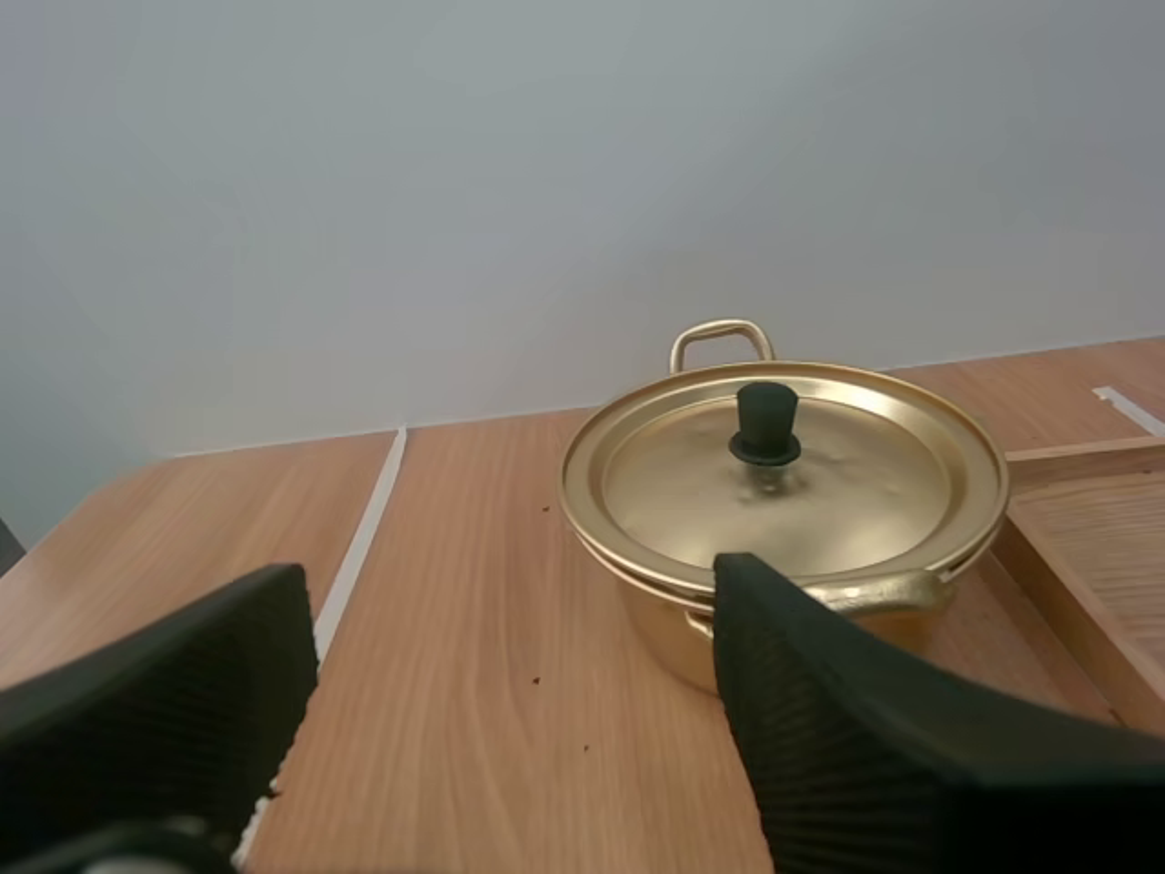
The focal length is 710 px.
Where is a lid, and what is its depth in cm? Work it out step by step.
Position in the image: (834, 472)
Edge pixels: (597, 413), (971, 556)
Apparent size = sqrt((971 - 597)^2 + (556 - 413)^2) = 400 px
Physical size: about 16.3 cm
Distance from the camera = focal length * physical size / apparent size = 710 * 16.3 / 400 = 28.9 cm
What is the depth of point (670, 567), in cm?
24.0
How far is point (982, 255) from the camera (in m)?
0.451
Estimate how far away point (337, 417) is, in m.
0.501
